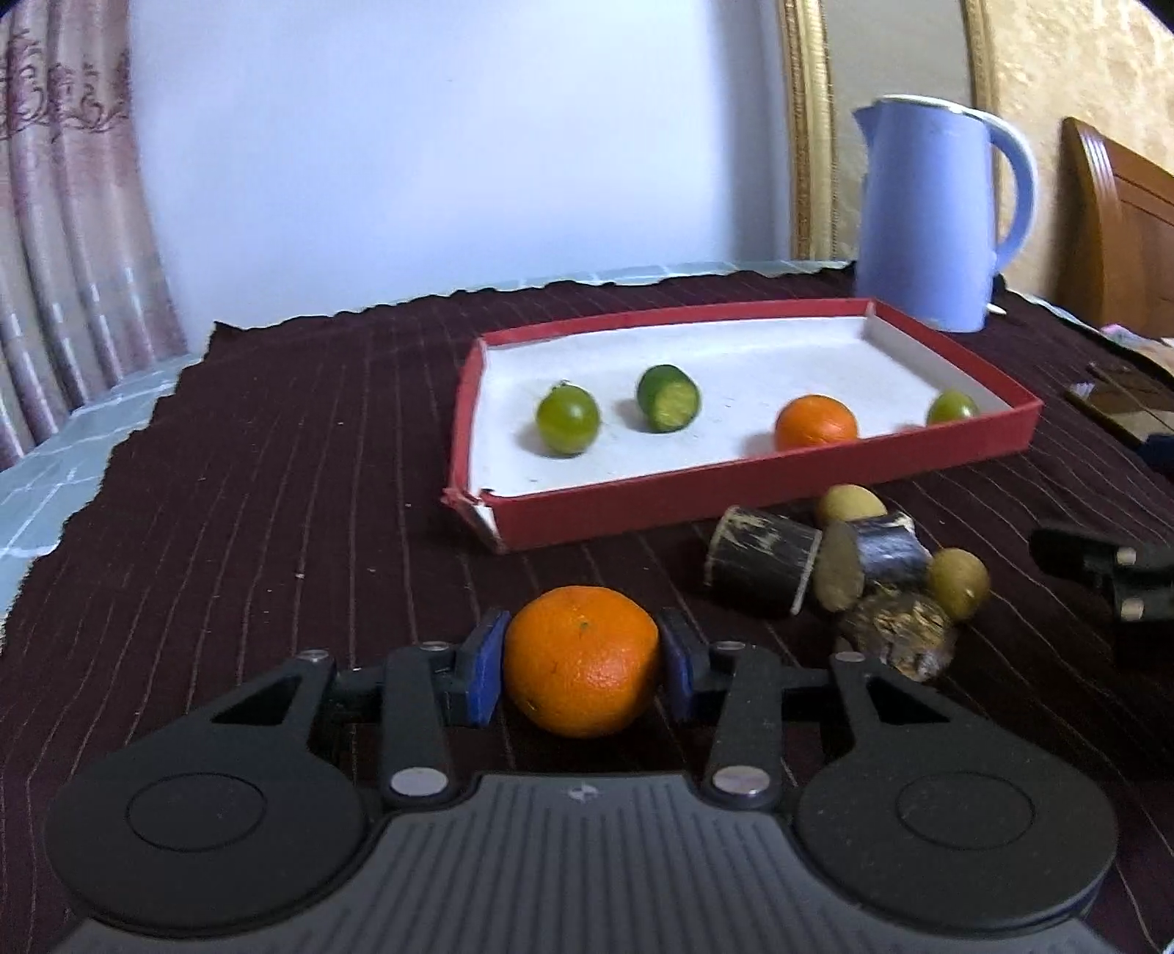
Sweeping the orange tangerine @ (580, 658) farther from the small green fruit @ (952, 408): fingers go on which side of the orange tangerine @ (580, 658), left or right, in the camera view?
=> Right.
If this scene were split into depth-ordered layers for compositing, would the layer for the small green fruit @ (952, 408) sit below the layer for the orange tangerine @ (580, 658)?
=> Yes.
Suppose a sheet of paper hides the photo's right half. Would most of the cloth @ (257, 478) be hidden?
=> No.
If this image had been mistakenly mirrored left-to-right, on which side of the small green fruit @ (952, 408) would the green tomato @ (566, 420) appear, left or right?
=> Right.
